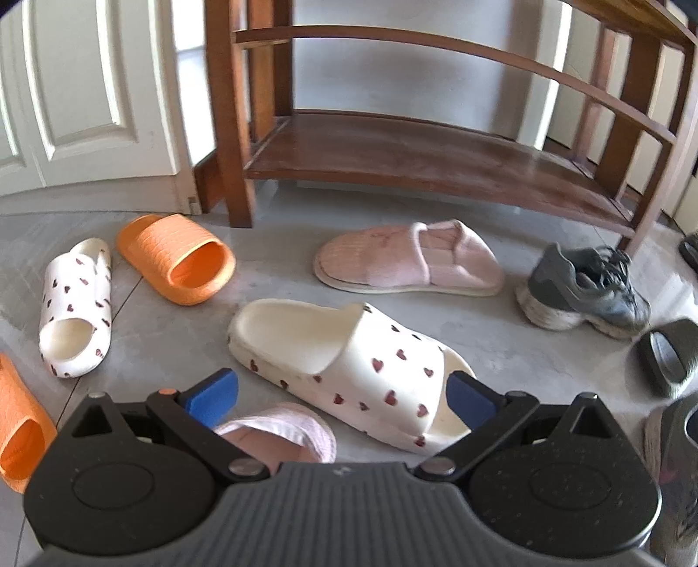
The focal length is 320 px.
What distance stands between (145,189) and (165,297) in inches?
9.85

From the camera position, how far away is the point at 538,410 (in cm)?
7.4

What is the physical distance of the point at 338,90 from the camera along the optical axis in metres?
0.65

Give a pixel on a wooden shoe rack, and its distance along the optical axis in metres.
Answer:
(415, 152), 0.465 metres

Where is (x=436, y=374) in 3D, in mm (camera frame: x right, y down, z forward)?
(71, 64, 247)

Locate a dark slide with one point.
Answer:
(667, 353)

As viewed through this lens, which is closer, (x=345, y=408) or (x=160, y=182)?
(x=345, y=408)

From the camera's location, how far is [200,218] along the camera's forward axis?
49.1cm

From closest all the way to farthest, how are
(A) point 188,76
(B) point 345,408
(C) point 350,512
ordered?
(C) point 350,512
(B) point 345,408
(A) point 188,76

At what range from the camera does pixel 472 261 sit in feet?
1.37

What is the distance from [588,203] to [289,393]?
53.6 cm

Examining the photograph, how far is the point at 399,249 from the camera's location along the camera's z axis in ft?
1.18

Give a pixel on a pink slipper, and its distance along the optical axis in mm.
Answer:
[405, 257], 355 mm

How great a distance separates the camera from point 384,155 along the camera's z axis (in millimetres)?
447

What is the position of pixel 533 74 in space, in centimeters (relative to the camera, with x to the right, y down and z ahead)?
(42.7, -50.0, 52.4)

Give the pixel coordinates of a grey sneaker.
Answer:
(579, 287)

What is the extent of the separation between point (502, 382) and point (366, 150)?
367mm

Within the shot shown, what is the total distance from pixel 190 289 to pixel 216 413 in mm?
283

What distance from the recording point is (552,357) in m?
0.33

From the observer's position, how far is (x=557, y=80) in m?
0.26

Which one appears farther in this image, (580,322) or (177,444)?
(580,322)
